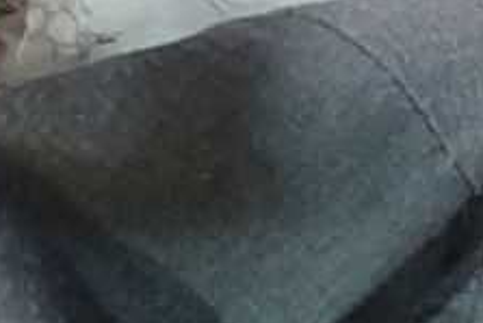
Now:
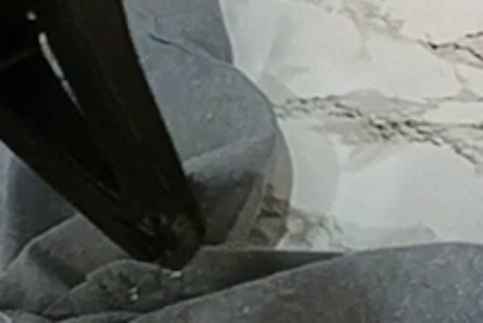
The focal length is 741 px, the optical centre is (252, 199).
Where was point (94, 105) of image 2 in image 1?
moved
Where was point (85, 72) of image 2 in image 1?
moved
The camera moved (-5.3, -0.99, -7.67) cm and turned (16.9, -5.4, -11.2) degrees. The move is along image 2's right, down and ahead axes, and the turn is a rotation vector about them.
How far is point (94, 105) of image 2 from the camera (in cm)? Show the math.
Match in image 1: it moved, so can't triangulate
Depth ≈ 11.4 cm
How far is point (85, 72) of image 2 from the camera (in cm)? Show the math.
Match in image 1: it moved, so can't triangulate
Depth ≈ 11.2 cm
